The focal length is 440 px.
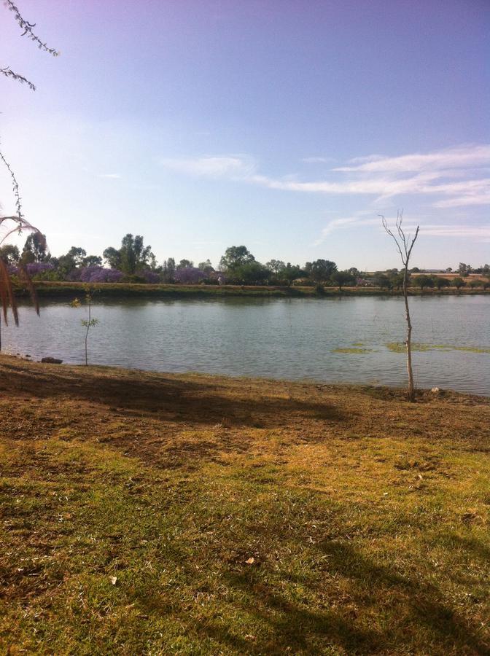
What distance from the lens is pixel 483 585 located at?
4000 mm

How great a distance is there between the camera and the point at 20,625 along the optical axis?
3.14 meters

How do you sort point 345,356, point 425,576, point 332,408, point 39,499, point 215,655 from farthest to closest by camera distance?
1. point 345,356
2. point 332,408
3. point 39,499
4. point 425,576
5. point 215,655

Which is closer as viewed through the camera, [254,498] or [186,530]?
[186,530]

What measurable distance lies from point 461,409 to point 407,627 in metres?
13.1

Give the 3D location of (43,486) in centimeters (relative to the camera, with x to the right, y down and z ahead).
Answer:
(-244, 192, 537)

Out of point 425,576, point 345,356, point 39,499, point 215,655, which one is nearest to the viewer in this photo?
point 215,655

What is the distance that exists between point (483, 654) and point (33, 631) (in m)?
3.23

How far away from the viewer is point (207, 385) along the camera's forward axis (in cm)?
1672

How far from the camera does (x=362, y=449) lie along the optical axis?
8.41 meters

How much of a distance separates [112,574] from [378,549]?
8.52 ft

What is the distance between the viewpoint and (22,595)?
346 cm

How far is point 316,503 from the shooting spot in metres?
5.50

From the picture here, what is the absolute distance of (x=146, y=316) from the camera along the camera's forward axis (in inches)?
2148

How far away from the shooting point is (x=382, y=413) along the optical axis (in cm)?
1236

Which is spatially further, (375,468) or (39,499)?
(375,468)

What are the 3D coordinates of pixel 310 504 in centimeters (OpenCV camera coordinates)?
(80, 217, 544)

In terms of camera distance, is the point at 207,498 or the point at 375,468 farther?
the point at 375,468

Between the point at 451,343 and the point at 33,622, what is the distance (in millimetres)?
36451

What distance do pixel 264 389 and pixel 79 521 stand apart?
40.0 ft

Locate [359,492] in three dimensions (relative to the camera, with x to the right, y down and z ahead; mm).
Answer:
(1563, 2238, 6031)

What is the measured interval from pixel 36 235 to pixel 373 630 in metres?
13.0

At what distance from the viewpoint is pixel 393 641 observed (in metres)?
3.29
